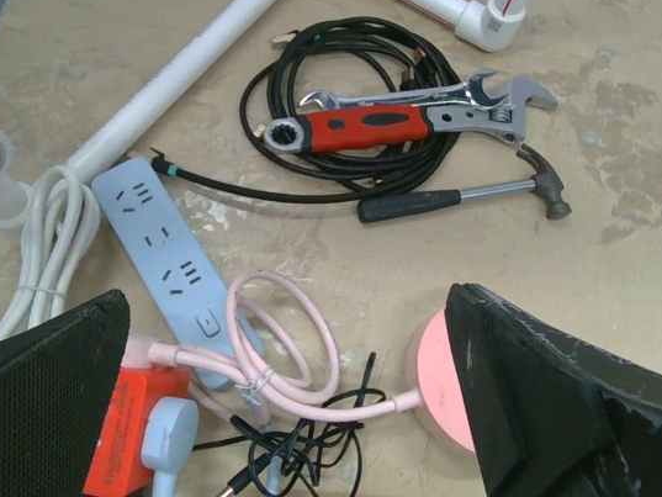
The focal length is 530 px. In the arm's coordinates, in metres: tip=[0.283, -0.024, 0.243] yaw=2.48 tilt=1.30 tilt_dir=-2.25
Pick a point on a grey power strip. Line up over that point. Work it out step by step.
Grey power strip: at (171, 263)
Where the gripper would land: (287, 378)
Offset right in the image ≈ -0.079 m
Offset up in the image ≈ 0.078 m
Image right, in the arm's axes = (cos(yaw), sin(yaw)) = (cos(2.48), sin(2.48)) = (-0.789, 0.614)
Image up, in the arm's axes = (-sin(yaw), cos(yaw)) = (-0.614, -0.789)
Move = offset right × image right + offset up × image up = -0.079 × (-0.789, 0.614) + 0.078 × (-0.614, -0.789) = (0.014, -0.110) m
Goal = tip + move = (0.283, -0.024) + (0.014, -0.110) = (0.297, -0.134) m
Distance to move = √(0.014² + (-0.110)²) = 0.111 m
Already lined up (within 0.02 m)? 0.111 ≥ 0.02, so no
